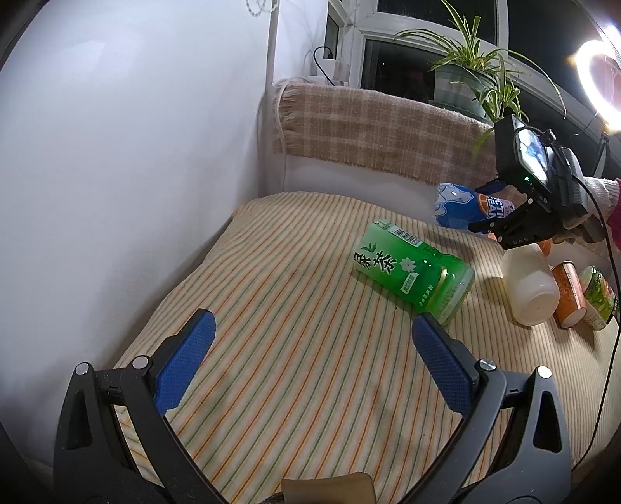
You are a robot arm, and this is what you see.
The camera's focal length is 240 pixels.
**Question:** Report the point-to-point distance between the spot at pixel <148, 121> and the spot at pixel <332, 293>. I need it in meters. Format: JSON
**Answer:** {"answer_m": 0.251}

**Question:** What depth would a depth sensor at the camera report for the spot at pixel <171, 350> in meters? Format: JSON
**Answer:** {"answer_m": 0.071}

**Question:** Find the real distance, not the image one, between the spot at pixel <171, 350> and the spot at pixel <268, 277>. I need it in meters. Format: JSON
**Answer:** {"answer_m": 0.168}

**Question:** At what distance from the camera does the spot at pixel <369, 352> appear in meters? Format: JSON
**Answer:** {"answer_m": 0.179}

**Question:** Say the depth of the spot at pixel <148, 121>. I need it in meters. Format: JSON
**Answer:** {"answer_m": 0.164}

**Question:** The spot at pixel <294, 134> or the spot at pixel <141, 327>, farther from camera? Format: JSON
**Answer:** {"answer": "spot at pixel <294, 134>"}

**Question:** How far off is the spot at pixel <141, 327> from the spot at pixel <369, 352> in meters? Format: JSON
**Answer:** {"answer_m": 0.245}

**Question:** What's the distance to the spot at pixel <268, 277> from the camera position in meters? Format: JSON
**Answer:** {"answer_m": 0.238}

